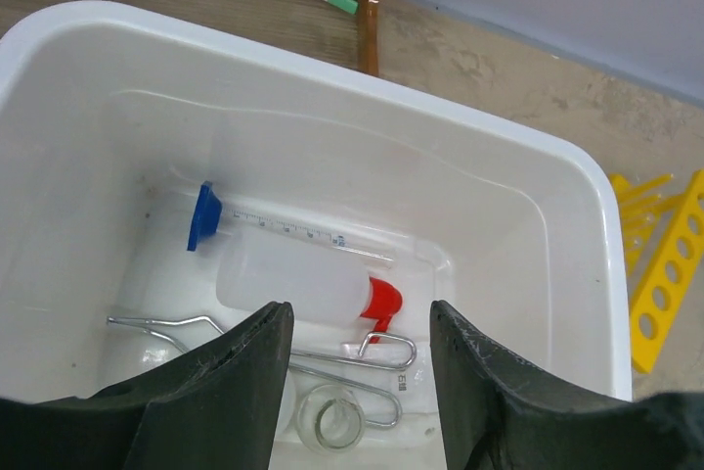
Is the white bin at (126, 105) further left than the gripper is? (Y/N)
Y

How far forward along the tool axis does the white bin sit relative to the gripper's fingertips in inches?
roughly 5.5 inches

